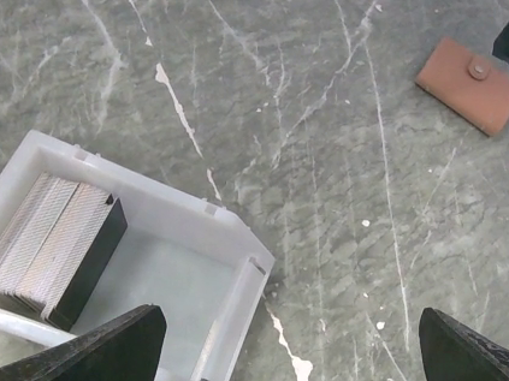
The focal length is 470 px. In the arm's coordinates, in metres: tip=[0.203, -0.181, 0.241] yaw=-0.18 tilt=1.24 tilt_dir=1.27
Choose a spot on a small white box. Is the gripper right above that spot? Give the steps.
Small white box: at (188, 257)
Going straight down, the gripper lands at: (228, 380)
Gap right in the image ~ -0.034 m
Gap up in the image ~ 0.097 m
Image right, in the arm's axes = (cos(yaw), sin(yaw)) = (cos(-0.18), sin(-0.18)) = (0.984, -0.179)
Image up, in the arm's axes = (-sin(yaw), cos(yaw)) = (0.179, 0.984)
Move = gap right * image right + gap up * image up = -0.034 * (0.984, -0.179) + 0.097 * (0.179, 0.984) = (-0.016, 0.102) m
Target = tip + move = (0.203, -0.181) + (-0.016, 0.102) = (0.187, -0.079) m
Distance to move = sqrt((-0.016)**2 + 0.102**2) = 0.103 m
Lined up (within 0.02 m)? 0.103 >= 0.02, so no
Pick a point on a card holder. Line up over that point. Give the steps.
Card holder: at (456, 76)
Going straight down, the gripper lands at: (228, 380)
Gap right in the image ~ 0.220 m
Gap up in the image ~ 0.320 m
Image right, in the arm's axes = (cos(yaw), sin(yaw)) = (cos(-0.18), sin(-0.18)) = (0.984, -0.179)
Image up, in the arm's axes = (-sin(yaw), cos(yaw)) = (0.179, 0.984)
Move = gap right * image right + gap up * image up = 0.220 * (0.984, -0.179) + 0.320 * (0.179, 0.984) = (0.274, 0.275) m
Target = tip + move = (0.203, -0.181) + (0.274, 0.275) = (0.477, 0.094) m
Distance to move = sqrt(0.274**2 + 0.275**2) = 0.388 m
Lined up already (within 0.02 m)? 0.388 >= 0.02, so no
